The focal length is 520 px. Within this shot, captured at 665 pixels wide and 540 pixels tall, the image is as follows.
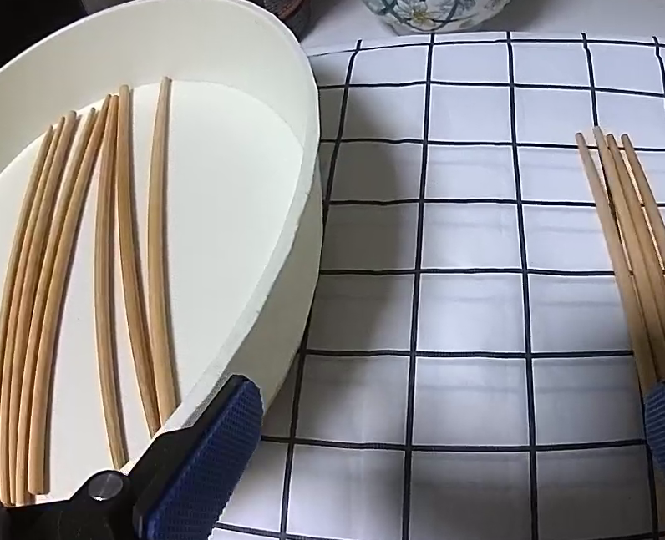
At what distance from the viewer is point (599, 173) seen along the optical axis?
0.23 metres

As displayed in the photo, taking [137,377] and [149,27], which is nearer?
[137,377]

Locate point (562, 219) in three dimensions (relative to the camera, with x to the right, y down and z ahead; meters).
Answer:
(0.107, -0.023, 0.221)

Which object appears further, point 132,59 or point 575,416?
point 132,59

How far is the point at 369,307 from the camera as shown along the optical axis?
0.722 feet

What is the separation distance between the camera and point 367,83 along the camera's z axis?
0.920 feet

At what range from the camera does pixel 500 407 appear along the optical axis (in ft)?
0.61

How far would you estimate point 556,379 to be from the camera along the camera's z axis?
0.19 metres

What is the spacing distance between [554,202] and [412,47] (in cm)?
13.1

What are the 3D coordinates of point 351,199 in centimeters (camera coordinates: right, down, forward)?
(0.9, -3.5, 25.2)

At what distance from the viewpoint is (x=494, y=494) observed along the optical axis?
0.17m

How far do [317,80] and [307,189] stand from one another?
162 mm

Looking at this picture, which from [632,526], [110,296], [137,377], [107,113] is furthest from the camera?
[107,113]

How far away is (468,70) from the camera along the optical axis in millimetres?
267

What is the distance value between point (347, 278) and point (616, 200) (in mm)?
135

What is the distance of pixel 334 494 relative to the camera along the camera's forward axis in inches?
7.17

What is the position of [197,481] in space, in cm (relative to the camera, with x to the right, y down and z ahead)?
(-2.6, 3.8, 8.7)

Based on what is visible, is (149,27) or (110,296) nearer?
(110,296)

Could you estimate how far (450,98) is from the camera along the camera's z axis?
0.869 ft

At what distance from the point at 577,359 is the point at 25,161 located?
0.34 metres

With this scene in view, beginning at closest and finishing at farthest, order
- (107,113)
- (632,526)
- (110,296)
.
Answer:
(632,526) < (110,296) < (107,113)

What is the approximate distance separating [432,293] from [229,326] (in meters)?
0.09

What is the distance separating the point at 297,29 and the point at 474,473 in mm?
300
